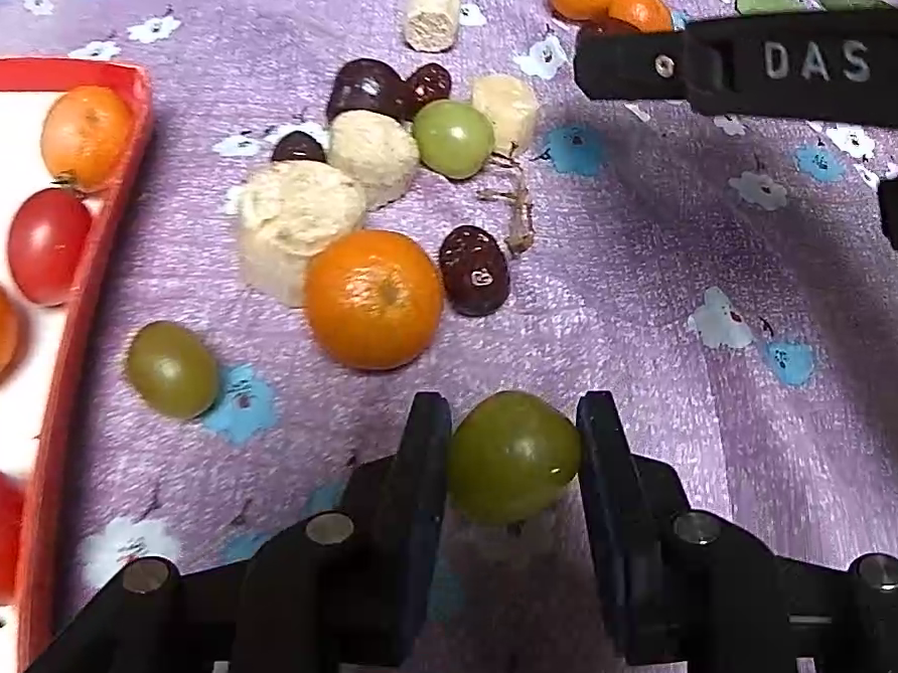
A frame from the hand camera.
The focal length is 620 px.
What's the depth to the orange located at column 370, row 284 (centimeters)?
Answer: around 14.4 cm
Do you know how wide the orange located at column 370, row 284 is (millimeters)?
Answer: around 34 mm
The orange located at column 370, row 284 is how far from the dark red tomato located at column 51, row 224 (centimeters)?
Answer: around 9.4 cm
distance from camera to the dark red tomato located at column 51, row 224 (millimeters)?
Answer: around 135 mm
